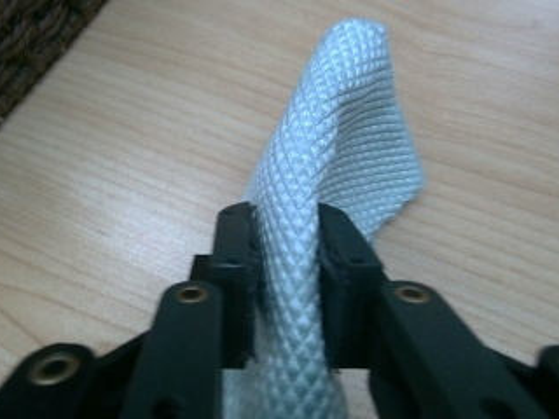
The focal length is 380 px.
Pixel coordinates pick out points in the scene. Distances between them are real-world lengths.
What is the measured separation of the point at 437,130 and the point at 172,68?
12.2cm

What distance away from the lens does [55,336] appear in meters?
0.12

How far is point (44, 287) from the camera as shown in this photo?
0.411 feet

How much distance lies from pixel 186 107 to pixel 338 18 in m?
0.09

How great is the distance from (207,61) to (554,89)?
0.16m

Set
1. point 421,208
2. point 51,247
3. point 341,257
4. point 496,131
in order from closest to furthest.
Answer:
point 341,257
point 51,247
point 421,208
point 496,131

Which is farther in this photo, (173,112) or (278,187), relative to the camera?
(173,112)

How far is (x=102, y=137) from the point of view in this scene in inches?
6.00

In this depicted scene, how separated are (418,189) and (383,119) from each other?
0.129 feet

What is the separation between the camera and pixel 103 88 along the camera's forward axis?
0.534 feet

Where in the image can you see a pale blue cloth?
(332, 175)

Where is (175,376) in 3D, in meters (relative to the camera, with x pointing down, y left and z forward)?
(0.022, 0.014, 0.049)

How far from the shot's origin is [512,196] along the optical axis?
0.527 ft

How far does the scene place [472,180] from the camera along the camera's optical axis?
162 mm

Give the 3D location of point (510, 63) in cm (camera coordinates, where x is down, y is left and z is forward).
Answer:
(-7.1, -11.2, 19.3)

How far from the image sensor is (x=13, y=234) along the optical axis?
0.431 feet

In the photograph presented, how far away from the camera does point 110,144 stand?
0.497 ft

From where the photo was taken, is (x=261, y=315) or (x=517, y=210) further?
(x=517, y=210)
